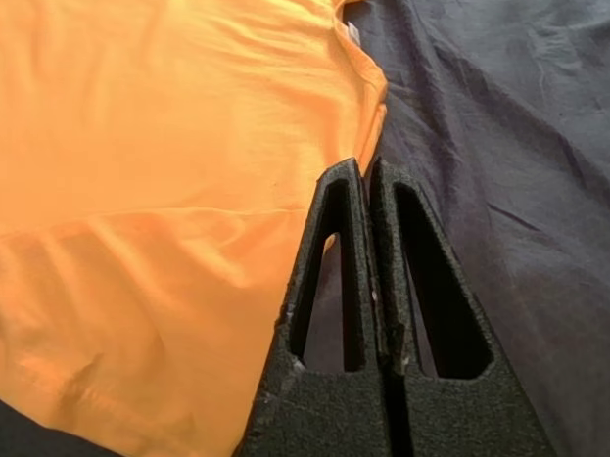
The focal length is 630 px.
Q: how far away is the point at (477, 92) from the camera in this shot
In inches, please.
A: 17.3 in
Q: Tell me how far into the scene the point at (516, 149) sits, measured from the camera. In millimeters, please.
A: 401 mm
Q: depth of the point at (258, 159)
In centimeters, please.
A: 38.4 cm
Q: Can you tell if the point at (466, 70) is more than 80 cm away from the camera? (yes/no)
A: No
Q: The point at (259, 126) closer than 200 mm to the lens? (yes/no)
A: No
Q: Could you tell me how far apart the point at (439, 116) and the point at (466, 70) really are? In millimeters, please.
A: 57 mm
